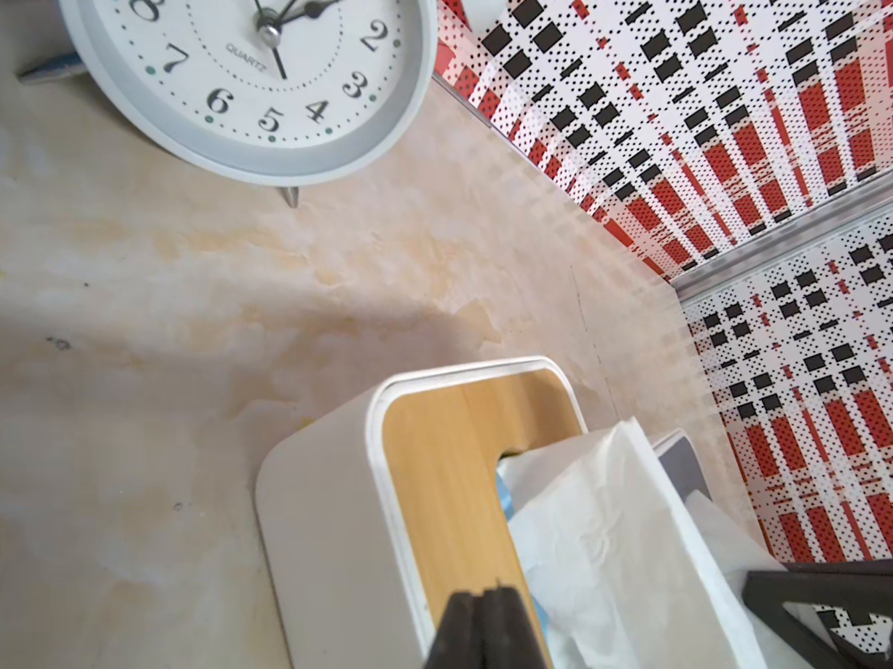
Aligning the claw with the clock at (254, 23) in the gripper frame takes 6.9 cm left and 10.2 cm up.
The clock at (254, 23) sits 16.8 cm from the gripper's fingertips.
